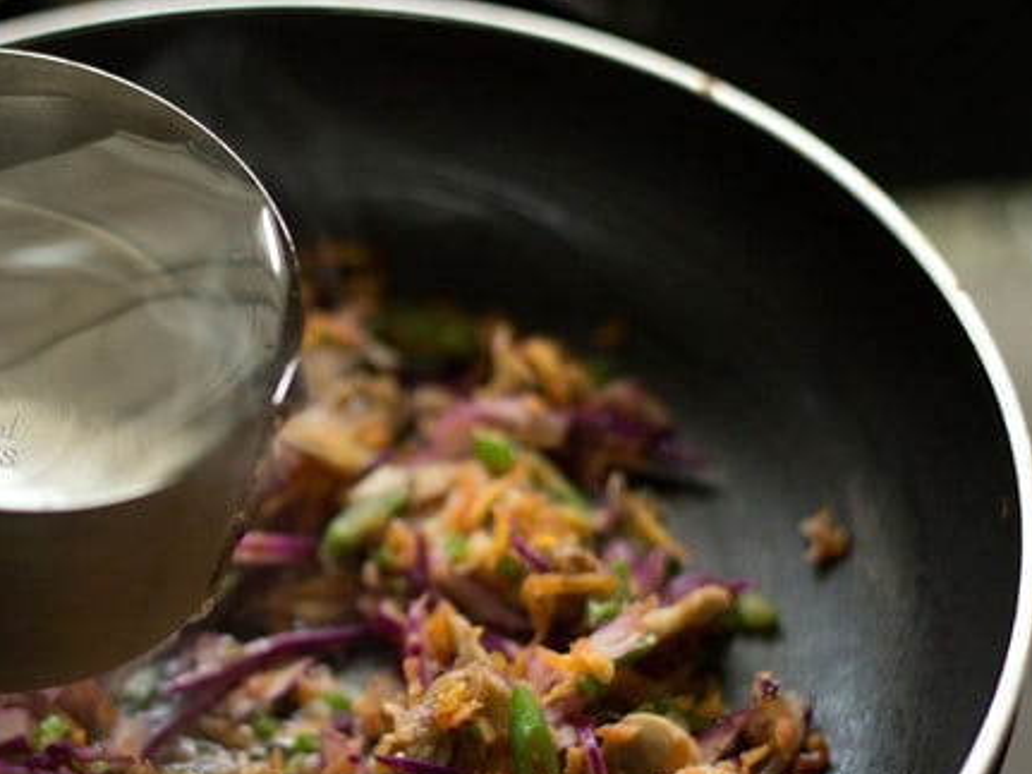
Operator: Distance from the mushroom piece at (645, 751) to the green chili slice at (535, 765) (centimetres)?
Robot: In the real scene, the green chili slice at (535, 765) and the mushroom piece at (645, 751) are separated by 2.0 centimetres, point to point.
